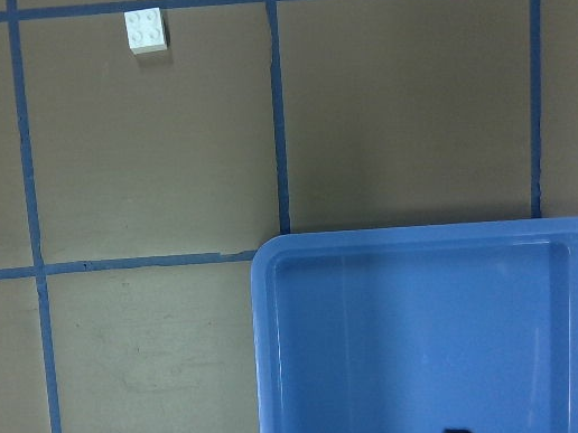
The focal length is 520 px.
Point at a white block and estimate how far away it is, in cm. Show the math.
Location: (143, 24)
Edge pixels: (142, 9), (149, 51)
Span in the image = √((149 − 142)² + (51 − 9)²) = 43 px
Actual span ≈ 3.6 cm
Distance = focal length × actual span / span in the image = 520 × 3.6 / 43 = 43.5 cm
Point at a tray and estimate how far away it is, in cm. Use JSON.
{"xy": [398, 335], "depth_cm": 50.6}
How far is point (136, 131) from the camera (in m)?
0.491
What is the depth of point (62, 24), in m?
0.482
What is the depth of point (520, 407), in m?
0.512
